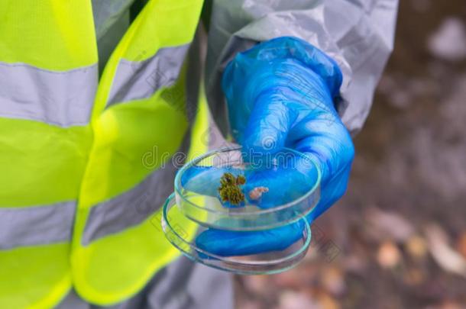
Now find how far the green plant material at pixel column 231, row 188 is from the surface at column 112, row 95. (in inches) 5.2 inches
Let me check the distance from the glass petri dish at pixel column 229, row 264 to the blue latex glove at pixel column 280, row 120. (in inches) 4.1 inches
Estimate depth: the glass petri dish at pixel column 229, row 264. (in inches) 25.0 inches
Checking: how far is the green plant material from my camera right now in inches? 24.3 inches
